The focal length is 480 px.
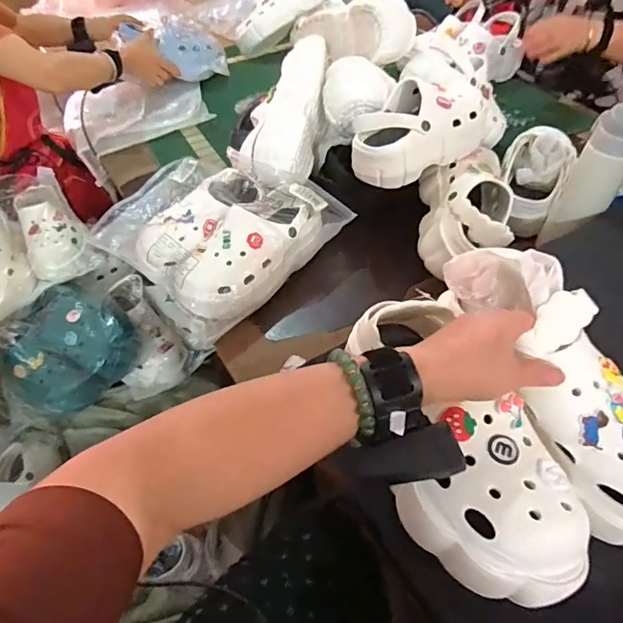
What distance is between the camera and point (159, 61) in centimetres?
110.4

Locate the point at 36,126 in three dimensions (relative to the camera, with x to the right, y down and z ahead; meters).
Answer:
(-0.638, -0.428, 1.054)

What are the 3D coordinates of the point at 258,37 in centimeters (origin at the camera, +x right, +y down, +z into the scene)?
(-14.4, -71.8, 125.8)

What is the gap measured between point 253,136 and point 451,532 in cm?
62.3

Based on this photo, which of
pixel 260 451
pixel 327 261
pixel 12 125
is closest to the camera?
pixel 260 451

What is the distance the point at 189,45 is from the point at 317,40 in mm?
507

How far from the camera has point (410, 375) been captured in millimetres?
331

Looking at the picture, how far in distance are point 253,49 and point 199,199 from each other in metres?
0.777

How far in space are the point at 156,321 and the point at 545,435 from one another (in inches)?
27.56

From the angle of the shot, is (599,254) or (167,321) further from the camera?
(167,321)

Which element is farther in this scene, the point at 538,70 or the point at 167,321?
the point at 538,70

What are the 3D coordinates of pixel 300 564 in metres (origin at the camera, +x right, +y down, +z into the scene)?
(-0.015, 0.301, 0.561)

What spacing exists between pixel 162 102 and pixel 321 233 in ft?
2.115

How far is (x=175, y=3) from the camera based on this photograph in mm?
1676

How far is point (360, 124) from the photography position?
73.6 cm

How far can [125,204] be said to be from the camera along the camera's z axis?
0.863m

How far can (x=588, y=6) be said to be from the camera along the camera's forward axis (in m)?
1.152

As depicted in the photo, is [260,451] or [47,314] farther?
[47,314]

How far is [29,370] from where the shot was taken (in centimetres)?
80.7

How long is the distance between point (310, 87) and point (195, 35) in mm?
570

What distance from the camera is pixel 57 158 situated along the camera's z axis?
111.0cm

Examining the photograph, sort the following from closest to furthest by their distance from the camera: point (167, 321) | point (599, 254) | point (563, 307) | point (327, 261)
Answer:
point (563, 307), point (599, 254), point (327, 261), point (167, 321)

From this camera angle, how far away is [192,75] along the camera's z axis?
1.156 metres
